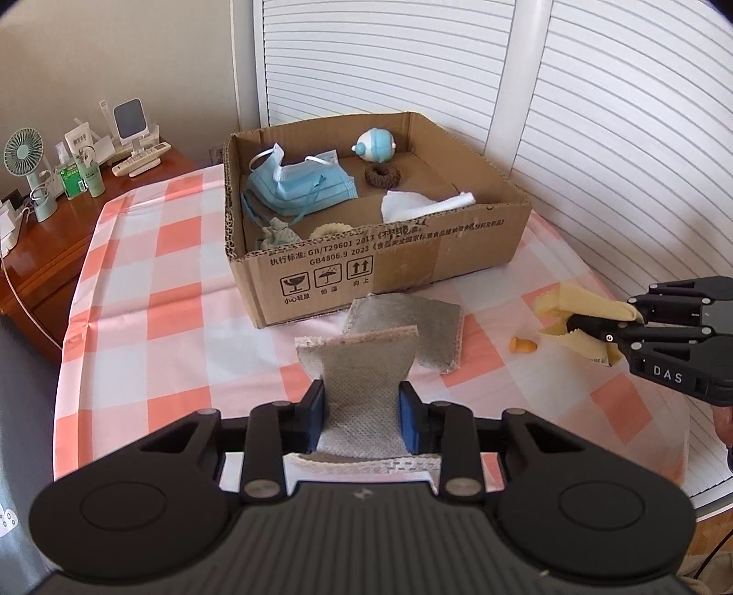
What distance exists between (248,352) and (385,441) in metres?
0.160

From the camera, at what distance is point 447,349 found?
250 millimetres

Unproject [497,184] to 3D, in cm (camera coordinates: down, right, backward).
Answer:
(-12.2, 13.3, -30.4)

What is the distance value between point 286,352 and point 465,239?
16.9 cm

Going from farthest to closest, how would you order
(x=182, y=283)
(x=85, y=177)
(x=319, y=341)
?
1. (x=85, y=177)
2. (x=182, y=283)
3. (x=319, y=341)

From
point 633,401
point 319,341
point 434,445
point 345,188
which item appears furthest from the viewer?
point 345,188

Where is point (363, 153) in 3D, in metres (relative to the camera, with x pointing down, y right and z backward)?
(-0.196, 0.002, -0.402)

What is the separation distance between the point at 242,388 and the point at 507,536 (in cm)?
22.1

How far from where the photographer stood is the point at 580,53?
27.0 cm

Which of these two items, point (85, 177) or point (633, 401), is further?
point (85, 177)

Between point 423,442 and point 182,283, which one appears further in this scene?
point 182,283

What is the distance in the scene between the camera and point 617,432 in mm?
205

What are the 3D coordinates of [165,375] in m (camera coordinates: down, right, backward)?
(0.054, -0.156, -0.234)

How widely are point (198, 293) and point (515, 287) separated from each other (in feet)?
0.978

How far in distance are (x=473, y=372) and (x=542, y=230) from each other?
22.9 cm

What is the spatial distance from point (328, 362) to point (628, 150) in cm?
44.5

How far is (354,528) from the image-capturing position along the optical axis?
5.0 cm

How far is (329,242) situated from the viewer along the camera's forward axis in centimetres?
22.0

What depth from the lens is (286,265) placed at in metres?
0.222

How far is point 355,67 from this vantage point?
23.06 inches

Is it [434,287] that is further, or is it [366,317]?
[434,287]

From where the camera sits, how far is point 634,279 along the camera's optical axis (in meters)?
0.384

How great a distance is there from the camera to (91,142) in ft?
1.438
